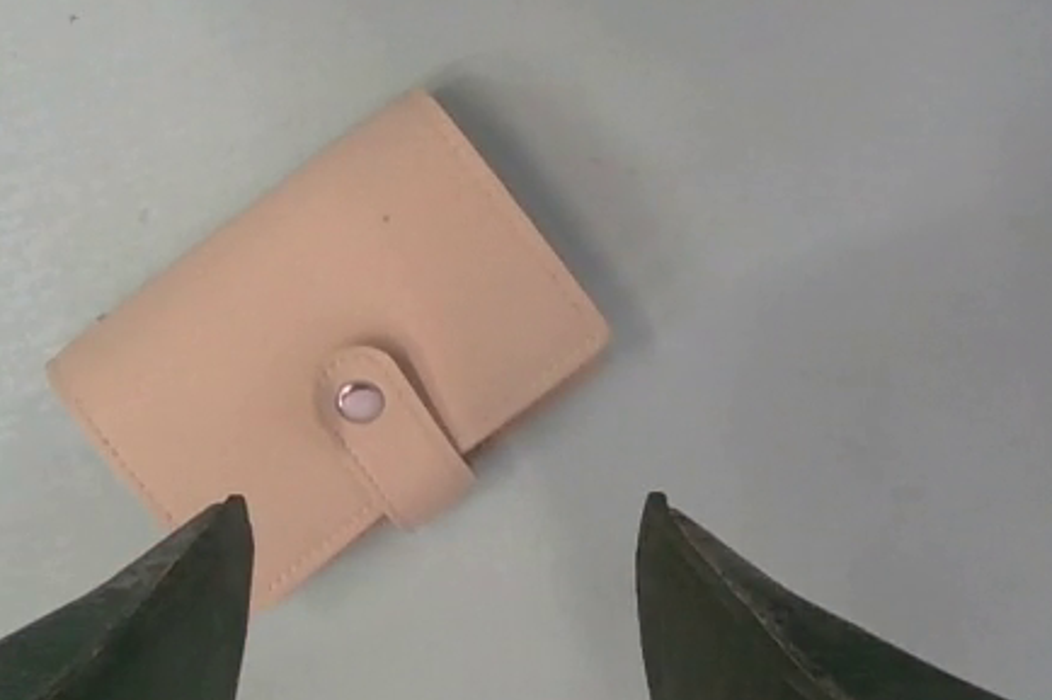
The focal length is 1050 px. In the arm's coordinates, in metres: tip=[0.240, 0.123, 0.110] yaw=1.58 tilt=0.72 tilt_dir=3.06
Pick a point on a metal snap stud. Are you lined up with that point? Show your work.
Metal snap stud: pixel (362, 400)
Going straight down, the gripper lands at: (413, 421)
Offset right in the image ≈ -0.011 m
Offset up in the image ≈ 0.005 m
Image right, in the arm's axes = (cos(yaw), sin(yaw)) = (cos(1.58), sin(1.58)) = (-0.009, 1.000)
Image up, in the arm's axes = (-sin(yaw), cos(yaw)) = (-1.000, -0.009)
Move = offset right * image right + offset up * image up = -0.011 * (-0.009, 1.000) + 0.005 * (-1.000, -0.009) = (-0.005, -0.011) m
New position = tip + move = (0.240, 0.123) + (-0.005, -0.011) = (0.235, 0.112) m
Distance to move = sqrt((-0.005)^2 + (-0.011)^2) = 0.012 m
Lined up (within 0.02 m)? 0.012 < 0.02, so yes
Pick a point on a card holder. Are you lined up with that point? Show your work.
Card holder: pixel (296, 381)
Going straight down, the gripper lands at: (413, 421)
Offset right in the image ≈ -0.025 m
Offset up in the image ≈ 0.009 m
Image right, in the arm's axes = (cos(yaw), sin(yaw)) = (cos(1.58), sin(1.58)) = (-0.009, 1.000)
Image up, in the arm's axes = (-sin(yaw), cos(yaw)) = (-1.000, -0.009)
Move = offset right * image right + offset up * image up = -0.025 * (-0.009, 1.000) + 0.009 * (-1.000, -0.009) = (-0.009, -0.025) m
New position = tip + move = (0.240, 0.123) + (-0.009, -0.025) = (0.231, 0.098) m
Distance to move = sqrt((-0.009)^2 + (-0.025)^2) = 0.027 m
Lined up (within 0.02 m)? 0.027 >= 0.02, so no
